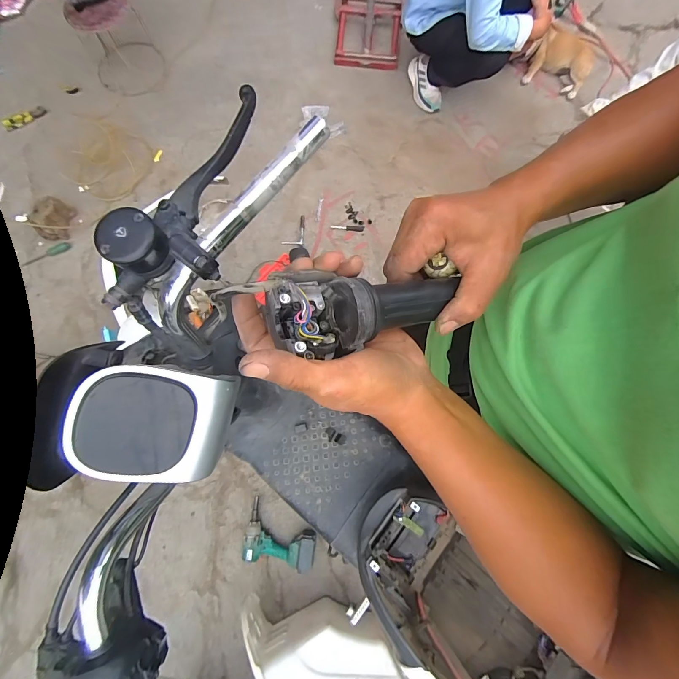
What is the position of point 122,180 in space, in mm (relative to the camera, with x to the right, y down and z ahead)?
(-929, -680, 1444)

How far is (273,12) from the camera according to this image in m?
1.671

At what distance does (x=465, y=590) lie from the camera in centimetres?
80.8

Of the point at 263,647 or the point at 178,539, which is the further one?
the point at 178,539

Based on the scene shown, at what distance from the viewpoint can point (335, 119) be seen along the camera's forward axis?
1544mm

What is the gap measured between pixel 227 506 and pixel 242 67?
191.0 centimetres

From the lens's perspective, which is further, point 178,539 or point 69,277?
point 69,277

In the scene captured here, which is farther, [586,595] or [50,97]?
[50,97]

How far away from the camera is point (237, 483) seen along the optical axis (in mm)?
1233

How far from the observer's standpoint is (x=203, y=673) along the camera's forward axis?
3.611 feet

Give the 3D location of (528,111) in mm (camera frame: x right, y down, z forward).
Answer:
(880, -1061, 1572)

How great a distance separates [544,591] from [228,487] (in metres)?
1.190

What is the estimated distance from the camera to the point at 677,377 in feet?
0.588

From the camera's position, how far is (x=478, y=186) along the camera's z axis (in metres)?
1.557

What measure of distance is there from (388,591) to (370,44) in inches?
85.30

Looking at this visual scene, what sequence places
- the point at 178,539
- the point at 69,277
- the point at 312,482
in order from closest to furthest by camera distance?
the point at 312,482 < the point at 178,539 < the point at 69,277

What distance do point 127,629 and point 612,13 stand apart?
2.722 metres

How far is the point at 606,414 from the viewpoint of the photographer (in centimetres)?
22.5

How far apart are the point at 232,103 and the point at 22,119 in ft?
2.948

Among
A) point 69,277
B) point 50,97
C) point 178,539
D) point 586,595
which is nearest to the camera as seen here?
point 586,595

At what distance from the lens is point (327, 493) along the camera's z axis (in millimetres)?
907

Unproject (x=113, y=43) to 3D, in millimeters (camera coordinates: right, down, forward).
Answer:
(-1022, -1341, 1529)

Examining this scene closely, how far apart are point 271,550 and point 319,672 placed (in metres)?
0.348
